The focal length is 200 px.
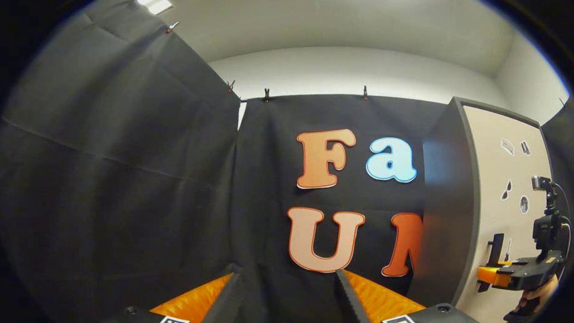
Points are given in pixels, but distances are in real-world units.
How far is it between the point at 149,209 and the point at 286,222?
559 millimetres

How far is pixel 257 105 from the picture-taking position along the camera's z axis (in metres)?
1.116

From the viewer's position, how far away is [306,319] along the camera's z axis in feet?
2.194

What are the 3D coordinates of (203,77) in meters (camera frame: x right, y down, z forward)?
(-0.371, -0.440, 0.778)

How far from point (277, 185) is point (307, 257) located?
38.9cm

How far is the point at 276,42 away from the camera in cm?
214.3

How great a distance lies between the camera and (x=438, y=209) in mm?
466

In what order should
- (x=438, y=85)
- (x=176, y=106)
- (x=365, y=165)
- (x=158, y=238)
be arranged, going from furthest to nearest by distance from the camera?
(x=438, y=85)
(x=365, y=165)
(x=176, y=106)
(x=158, y=238)

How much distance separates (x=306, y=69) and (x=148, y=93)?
189.2 centimetres

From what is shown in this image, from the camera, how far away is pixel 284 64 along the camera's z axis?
83.26 inches

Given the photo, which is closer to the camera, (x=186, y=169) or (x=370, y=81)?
(x=186, y=169)

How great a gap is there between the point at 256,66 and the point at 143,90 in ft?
6.651

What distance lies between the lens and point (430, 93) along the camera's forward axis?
5.067 feet

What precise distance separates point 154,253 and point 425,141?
1.066 metres

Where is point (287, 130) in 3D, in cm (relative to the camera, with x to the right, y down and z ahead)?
(0.1, -17.5, 99.3)

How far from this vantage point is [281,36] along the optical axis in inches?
79.13

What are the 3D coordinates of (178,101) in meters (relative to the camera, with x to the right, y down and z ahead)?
(-0.405, -0.266, 0.649)

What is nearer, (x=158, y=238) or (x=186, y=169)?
(x=158, y=238)

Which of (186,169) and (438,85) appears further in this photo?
(438,85)

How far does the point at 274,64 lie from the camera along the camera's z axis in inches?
84.52

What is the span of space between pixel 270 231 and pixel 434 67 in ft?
8.284

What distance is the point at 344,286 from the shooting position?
0.348 feet

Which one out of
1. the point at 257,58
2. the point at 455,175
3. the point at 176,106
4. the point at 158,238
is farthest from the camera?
the point at 257,58
